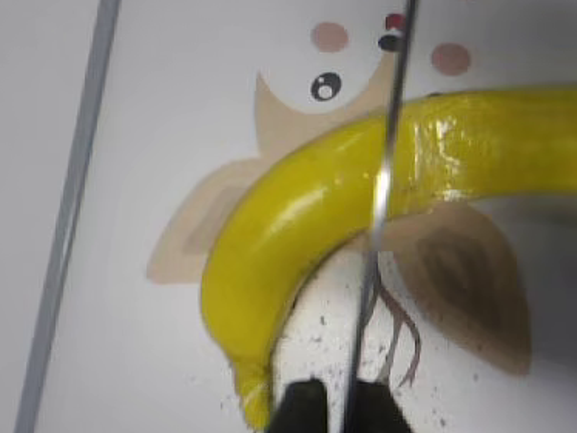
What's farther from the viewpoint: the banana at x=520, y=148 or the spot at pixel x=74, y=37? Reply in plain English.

It would be the spot at pixel x=74, y=37.

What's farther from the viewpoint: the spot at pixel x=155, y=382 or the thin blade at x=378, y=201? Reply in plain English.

It would be the spot at pixel x=155, y=382.

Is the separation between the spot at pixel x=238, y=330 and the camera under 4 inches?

No.

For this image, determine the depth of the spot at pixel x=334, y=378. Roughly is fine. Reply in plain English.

I'd estimate 11 inches.

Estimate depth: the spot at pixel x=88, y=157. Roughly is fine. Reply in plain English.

The depth is 12 inches.

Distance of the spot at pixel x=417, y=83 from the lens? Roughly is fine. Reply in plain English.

Depth: 11 inches.

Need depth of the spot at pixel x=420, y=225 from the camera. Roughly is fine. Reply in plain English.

Roughly 11 inches from the viewpoint.

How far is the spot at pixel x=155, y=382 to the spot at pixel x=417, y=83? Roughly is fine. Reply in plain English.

Around 6 inches, point to point.

